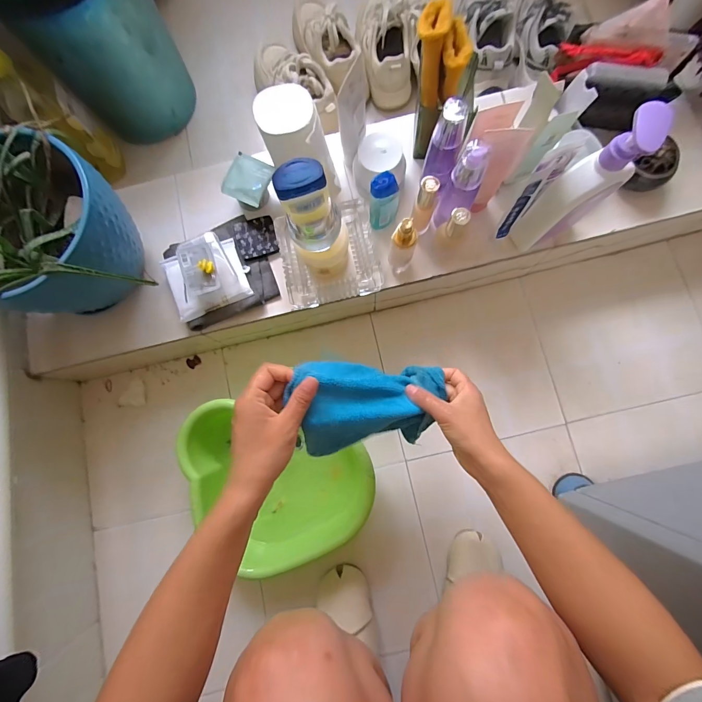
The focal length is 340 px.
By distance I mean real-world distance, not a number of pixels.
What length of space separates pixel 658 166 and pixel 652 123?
0.776ft

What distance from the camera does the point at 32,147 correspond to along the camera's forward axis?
42.1cm

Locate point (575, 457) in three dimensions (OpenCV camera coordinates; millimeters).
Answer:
(381, 182, 585)

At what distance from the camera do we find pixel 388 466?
24.06 inches

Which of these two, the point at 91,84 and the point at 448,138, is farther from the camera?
the point at 91,84

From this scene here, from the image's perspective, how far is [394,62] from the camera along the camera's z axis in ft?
2.028

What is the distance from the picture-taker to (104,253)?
1.424 feet

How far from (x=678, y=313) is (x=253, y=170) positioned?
76.4 centimetres

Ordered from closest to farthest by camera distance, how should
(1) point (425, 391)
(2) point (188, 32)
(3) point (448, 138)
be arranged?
1. (1) point (425, 391)
2. (3) point (448, 138)
3. (2) point (188, 32)

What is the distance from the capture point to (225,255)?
0.536 m

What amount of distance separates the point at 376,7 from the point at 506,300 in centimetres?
62.4

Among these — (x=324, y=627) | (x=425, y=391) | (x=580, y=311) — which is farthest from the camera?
(x=580, y=311)

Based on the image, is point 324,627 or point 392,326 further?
point 392,326

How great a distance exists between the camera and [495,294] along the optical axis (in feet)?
2.115

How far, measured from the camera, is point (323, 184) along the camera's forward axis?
0.373 m

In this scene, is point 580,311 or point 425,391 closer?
point 425,391

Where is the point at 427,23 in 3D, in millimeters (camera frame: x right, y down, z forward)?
(99, -425, 446)

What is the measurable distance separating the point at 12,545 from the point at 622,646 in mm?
660

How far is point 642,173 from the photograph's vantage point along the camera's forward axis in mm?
507

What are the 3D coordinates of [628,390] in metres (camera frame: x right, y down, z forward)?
(0.478, 0.069, 0.593)

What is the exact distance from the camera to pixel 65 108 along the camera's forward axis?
0.564m

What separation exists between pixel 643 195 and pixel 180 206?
0.755 meters

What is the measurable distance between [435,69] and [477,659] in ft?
2.091
